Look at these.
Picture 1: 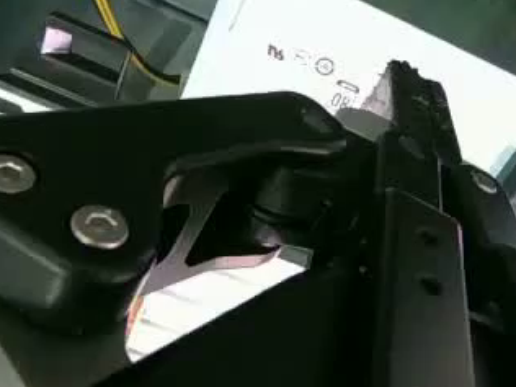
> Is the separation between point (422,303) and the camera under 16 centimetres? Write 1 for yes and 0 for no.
1
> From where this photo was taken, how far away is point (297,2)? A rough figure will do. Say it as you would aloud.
Twenty-one centimetres
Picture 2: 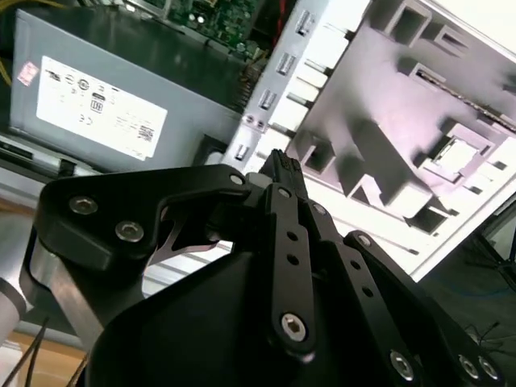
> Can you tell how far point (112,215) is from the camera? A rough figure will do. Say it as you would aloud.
Eight centimetres
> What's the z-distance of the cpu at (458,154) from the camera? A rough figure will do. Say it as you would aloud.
Thirty-six centimetres
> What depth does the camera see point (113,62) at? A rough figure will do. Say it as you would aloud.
Nineteen centimetres
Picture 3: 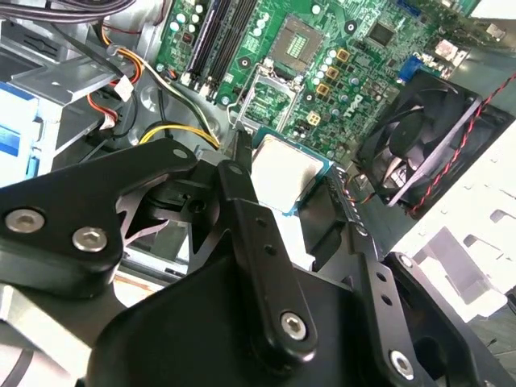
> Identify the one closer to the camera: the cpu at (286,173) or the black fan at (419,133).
The cpu
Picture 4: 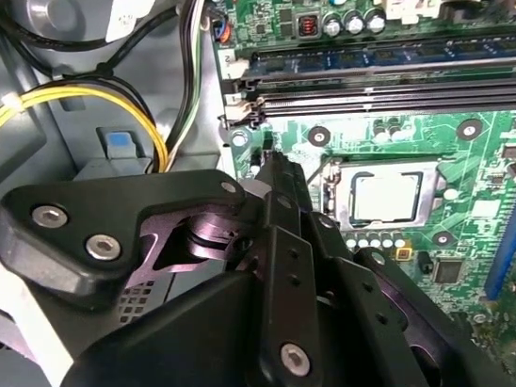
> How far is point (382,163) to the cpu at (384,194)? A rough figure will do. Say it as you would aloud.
Two centimetres
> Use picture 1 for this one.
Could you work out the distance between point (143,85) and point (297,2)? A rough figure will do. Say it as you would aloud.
Twelve centimetres
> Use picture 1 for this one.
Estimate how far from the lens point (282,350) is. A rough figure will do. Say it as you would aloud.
Eight centimetres
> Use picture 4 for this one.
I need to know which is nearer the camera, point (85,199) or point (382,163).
Point (85,199)
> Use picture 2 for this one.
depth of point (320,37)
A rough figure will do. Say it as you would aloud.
Thirty-two centimetres
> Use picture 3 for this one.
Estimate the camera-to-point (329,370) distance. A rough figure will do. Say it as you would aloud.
Seven centimetres
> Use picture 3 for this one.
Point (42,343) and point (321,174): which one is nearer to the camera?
Point (42,343)
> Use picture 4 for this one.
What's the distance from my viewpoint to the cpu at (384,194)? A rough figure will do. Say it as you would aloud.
Twenty-one centimetres
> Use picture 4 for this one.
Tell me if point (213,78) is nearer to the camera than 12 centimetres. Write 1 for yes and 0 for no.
0
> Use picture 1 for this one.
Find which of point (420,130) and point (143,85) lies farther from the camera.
Point (143,85)
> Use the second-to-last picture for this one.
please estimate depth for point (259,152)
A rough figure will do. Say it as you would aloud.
Fourteen centimetres
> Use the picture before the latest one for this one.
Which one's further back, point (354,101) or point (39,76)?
Point (354,101)
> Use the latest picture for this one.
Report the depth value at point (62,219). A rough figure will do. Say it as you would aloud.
Seven centimetres
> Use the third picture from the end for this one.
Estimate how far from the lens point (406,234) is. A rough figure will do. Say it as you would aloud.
Forty-five centimetres
